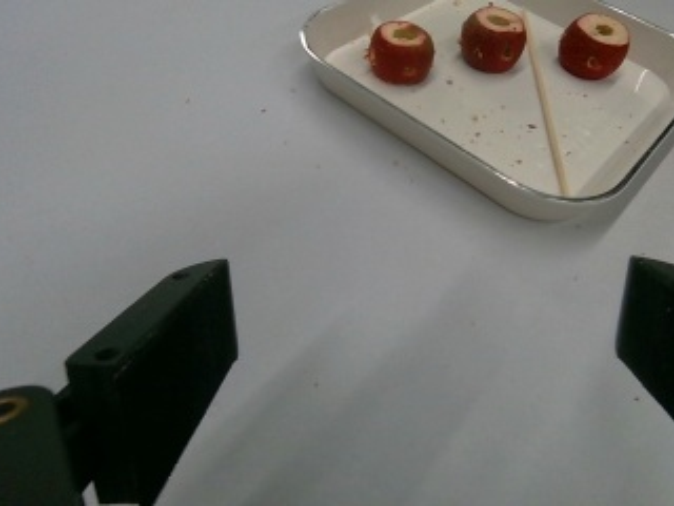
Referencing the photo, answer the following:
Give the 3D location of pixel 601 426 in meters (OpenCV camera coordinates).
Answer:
(0.074, 0.049, 0.121)

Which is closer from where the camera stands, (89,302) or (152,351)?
(152,351)

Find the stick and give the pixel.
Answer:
(546, 110)

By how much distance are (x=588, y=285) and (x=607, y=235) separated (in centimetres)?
2.6

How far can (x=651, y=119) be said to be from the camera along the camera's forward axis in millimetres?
196

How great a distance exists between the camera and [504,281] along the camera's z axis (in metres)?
0.148

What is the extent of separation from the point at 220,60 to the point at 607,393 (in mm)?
207

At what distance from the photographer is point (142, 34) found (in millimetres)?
227

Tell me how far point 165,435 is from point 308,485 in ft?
0.178

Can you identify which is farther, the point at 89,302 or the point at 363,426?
the point at 89,302

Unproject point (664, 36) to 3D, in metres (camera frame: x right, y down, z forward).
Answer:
(0.162, -0.107, 0.210)

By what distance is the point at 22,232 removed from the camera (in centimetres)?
15.8

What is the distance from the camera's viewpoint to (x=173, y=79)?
0.681 feet

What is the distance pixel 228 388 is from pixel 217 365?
41mm

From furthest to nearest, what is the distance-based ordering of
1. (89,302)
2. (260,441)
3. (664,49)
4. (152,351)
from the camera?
(664,49) > (89,302) > (260,441) > (152,351)

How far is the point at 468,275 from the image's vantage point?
0.149 m

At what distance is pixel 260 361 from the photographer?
0.434 feet

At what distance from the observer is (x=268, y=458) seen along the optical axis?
11.7 cm
